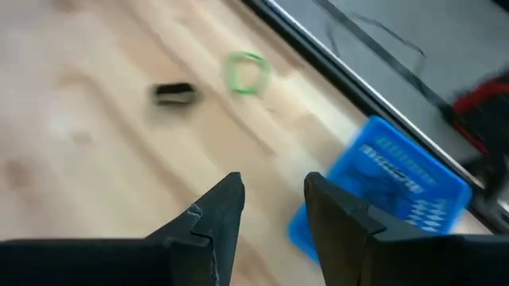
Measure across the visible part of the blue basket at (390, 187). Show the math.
Actual size ≈ 11.4 cm
Edge pixels: (351, 146), (457, 216)
Apparent size = sqrt((457 - 351)^2 + (216 - 146)^2) = 127 px
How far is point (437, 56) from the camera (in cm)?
155.5
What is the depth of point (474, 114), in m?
1.22
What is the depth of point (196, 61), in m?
0.33
